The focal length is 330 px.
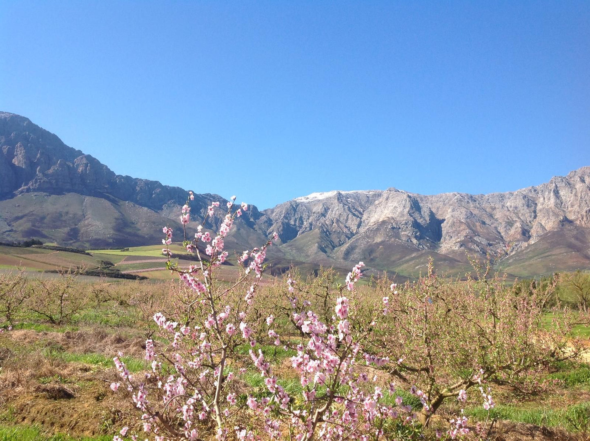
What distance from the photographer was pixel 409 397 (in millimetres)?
8516

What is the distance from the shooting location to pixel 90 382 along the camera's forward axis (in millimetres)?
8914

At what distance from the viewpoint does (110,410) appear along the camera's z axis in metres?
7.18

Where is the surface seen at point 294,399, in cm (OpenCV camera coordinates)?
(-1, 361, 673)

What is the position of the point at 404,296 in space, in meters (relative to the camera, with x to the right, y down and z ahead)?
(3.87, 2.68, 11.80)

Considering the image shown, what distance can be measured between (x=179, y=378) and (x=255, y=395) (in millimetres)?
3432

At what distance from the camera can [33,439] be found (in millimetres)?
5605

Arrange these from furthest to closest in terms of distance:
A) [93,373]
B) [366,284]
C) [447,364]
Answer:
[366,284], [93,373], [447,364]

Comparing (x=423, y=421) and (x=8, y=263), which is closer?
(x=423, y=421)

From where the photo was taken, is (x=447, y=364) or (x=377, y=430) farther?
(x=447, y=364)

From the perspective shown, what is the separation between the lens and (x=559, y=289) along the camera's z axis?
1522 inches

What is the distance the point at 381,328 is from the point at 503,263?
7.83m

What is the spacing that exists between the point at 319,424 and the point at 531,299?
8.23 meters

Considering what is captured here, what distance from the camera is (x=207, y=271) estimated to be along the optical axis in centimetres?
457

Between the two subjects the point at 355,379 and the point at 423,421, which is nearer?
the point at 355,379

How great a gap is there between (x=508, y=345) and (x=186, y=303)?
22.5 feet

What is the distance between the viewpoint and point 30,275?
4034 centimetres

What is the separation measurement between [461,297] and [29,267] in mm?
85009

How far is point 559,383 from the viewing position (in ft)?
30.8

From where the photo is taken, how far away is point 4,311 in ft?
55.3

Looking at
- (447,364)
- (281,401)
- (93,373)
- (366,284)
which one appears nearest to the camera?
(281,401)

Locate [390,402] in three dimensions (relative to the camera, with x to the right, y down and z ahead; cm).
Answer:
(214, 409, 748)

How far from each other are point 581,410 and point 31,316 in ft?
85.0
